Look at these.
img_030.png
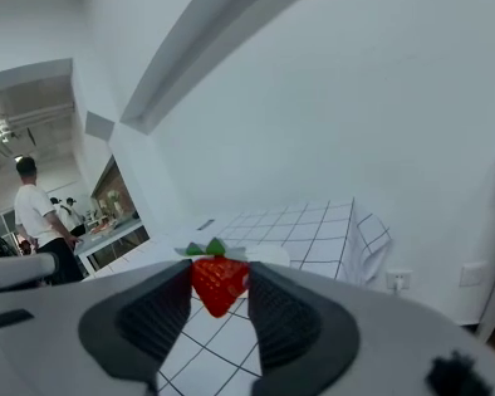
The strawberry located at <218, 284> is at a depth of 10.8 centimeters.
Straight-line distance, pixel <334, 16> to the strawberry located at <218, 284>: 60.4 centimeters.
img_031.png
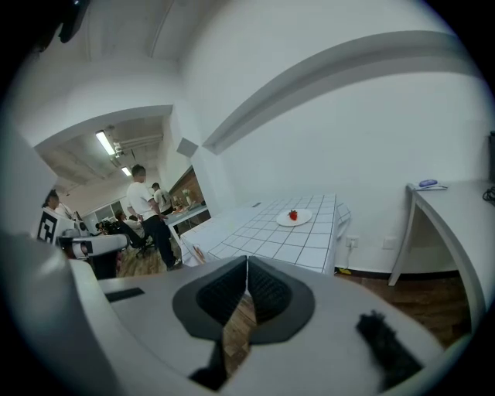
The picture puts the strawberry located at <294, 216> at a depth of 45.5 centimeters.
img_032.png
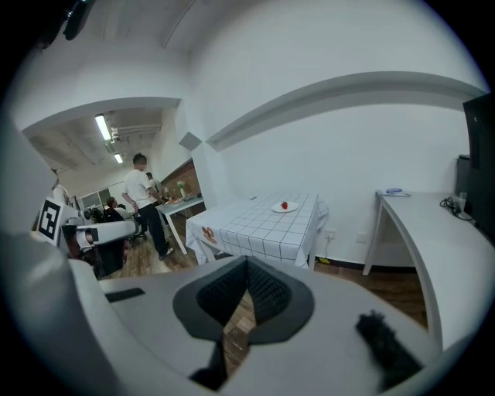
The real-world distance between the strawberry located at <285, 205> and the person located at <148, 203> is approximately 181.9 centimeters.
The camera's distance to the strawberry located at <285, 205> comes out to 63.3 centimeters.
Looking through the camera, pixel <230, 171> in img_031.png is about 123.6 centimeters away.
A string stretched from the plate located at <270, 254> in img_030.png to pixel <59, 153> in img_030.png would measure 670.2 centimeters.
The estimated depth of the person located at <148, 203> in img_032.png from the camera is 138.0 centimeters.
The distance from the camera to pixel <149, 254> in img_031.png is 210.4 centimeters.
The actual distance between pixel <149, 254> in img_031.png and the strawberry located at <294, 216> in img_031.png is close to 328.3 centimeters.
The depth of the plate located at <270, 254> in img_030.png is 40.3 centimeters.
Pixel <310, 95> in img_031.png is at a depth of 49.6 centimeters.
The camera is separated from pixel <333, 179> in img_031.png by 59.9 centimeters.
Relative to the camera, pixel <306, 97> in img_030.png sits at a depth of 49.3 centimeters.
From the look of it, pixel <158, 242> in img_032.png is 145.1 centimeters from the camera.
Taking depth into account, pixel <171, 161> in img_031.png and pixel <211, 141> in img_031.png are 210.8 centimeters apart.
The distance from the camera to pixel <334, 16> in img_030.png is 33.4 centimeters.
